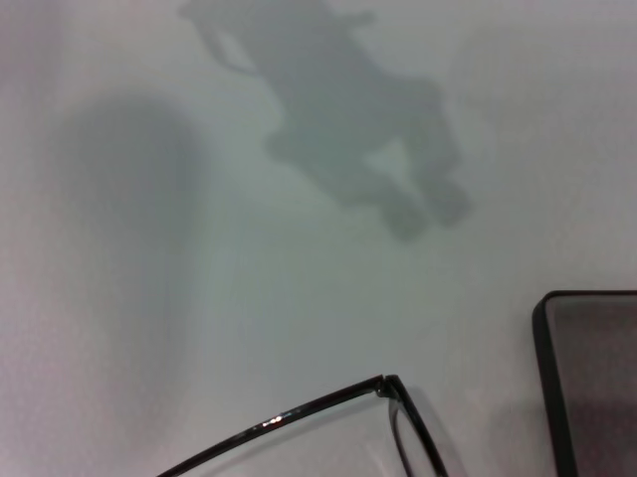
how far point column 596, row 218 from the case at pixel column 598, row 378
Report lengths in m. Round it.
approximately 0.07 m

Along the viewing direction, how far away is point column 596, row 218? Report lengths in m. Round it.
approximately 0.26 m

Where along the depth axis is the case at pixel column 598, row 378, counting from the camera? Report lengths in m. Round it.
approximately 0.23 m

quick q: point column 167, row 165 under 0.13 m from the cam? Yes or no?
no

